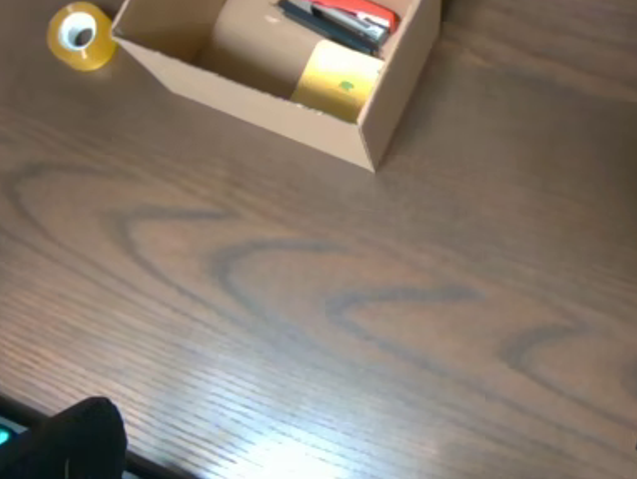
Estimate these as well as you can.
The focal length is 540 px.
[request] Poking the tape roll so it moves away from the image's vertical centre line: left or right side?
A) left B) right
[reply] B)
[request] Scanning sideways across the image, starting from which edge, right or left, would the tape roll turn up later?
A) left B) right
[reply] B)
